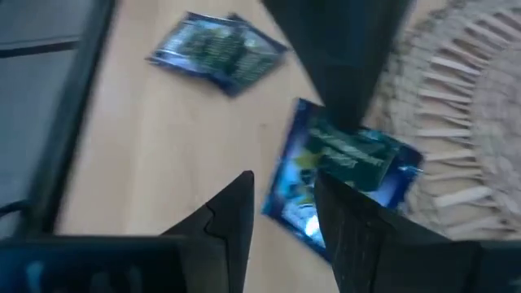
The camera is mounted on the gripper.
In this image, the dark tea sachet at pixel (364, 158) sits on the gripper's right.
